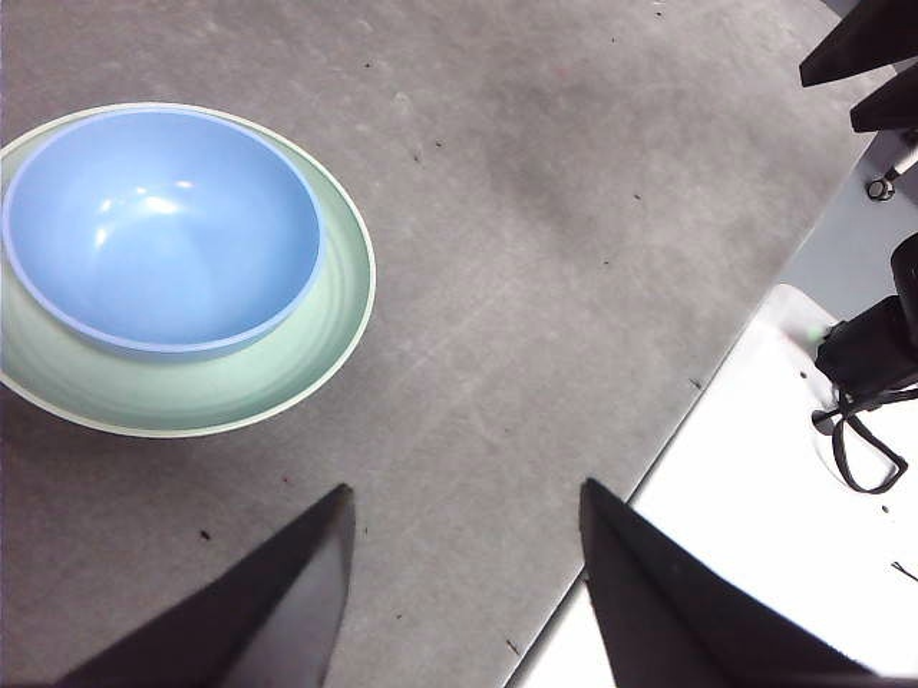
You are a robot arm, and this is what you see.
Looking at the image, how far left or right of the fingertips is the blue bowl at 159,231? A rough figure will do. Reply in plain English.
Roughly 16 centimeters left.
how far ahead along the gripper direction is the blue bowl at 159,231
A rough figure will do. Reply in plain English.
About 23 centimeters.
